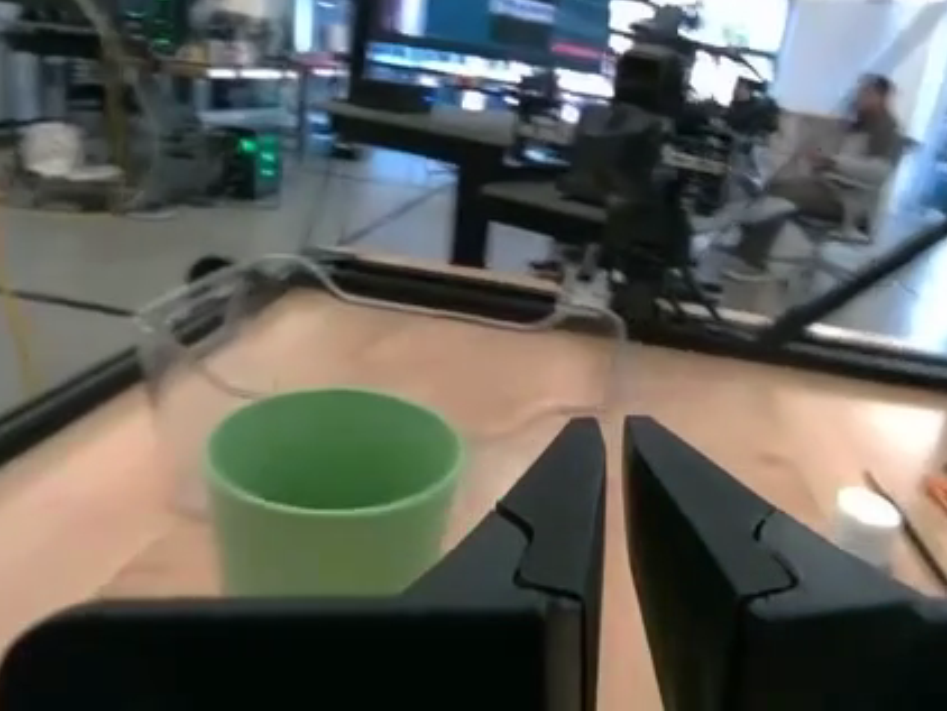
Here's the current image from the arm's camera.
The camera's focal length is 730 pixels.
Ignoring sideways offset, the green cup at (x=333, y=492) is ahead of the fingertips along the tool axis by 5.7 inches.
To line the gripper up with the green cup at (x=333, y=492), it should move 3.6 inches left and 4.2 inches down.
